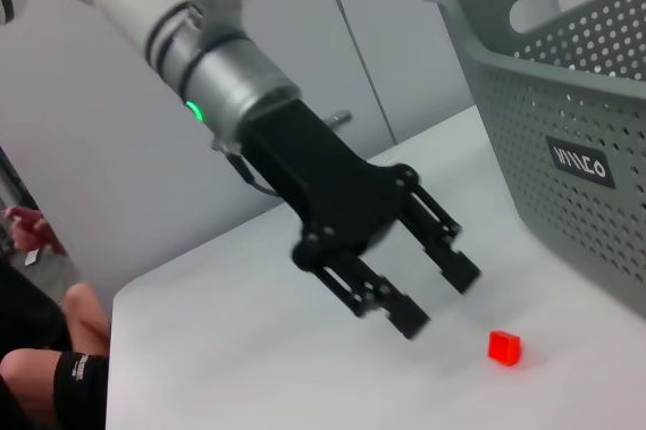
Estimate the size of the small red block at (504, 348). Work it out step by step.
Actual size ≈ 1.9 cm
Opposite edges: (504, 332), (504, 364)
Size in the image = 364 − 332 = 32 px
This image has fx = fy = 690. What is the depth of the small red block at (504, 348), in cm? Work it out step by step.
Depth = focal length × actual size / size in the image = 690 × 1.9 / 32 = 41.0 cm
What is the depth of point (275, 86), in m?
0.422
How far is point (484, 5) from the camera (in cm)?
51.9
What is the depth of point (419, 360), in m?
0.451
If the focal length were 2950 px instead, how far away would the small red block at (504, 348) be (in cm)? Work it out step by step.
Depth = focal length × actual size / size in the image = 2950 × 1.9 / 32 = 175.2 cm
